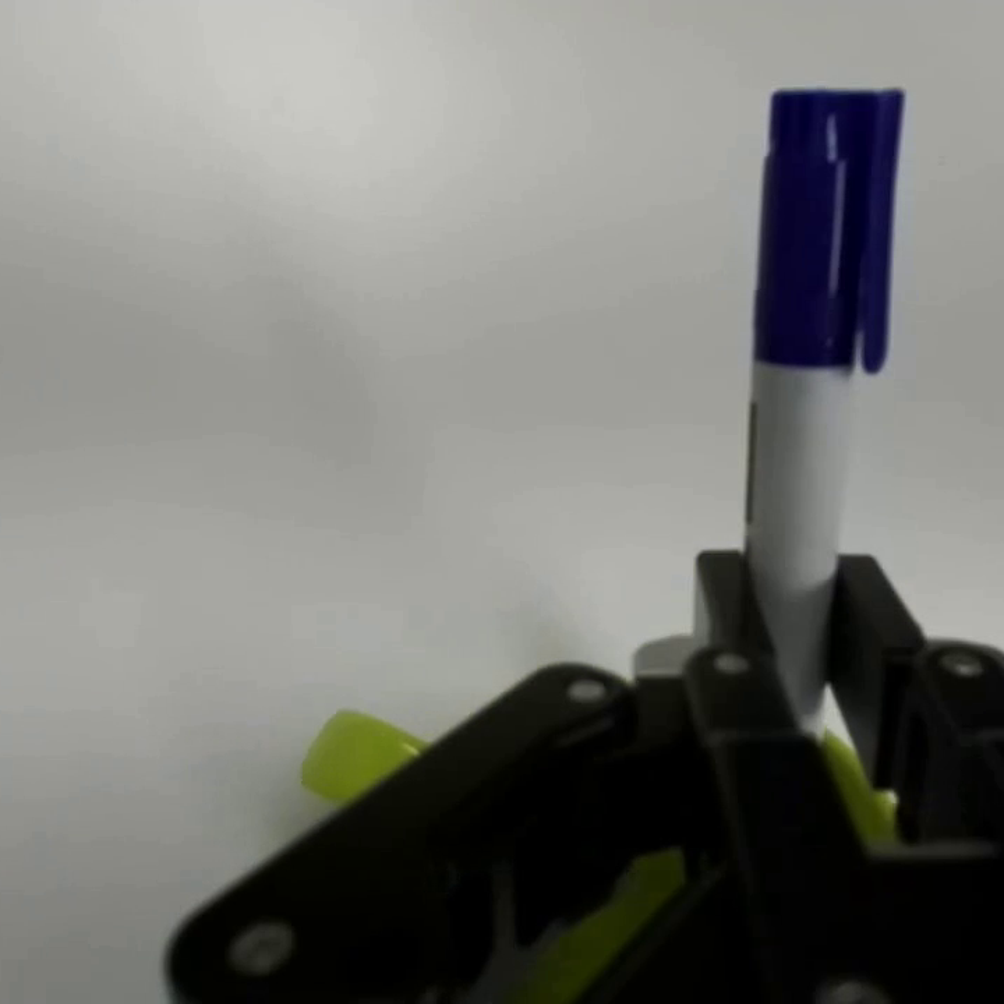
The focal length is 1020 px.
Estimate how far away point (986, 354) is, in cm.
32.5
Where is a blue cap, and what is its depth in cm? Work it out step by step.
Pixel: (835, 127)
Opposite edges: (818, 365), (836, 91)
Size in pixels = √((836 - 818)² + (365 - 91)²) = 275 px
True size ≈ 3.6 cm
Distance = focal length × true size / size in pixels = 1020 × 3.6 / 275 = 13.4 cm
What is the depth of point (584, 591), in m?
0.287
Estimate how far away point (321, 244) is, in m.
0.309
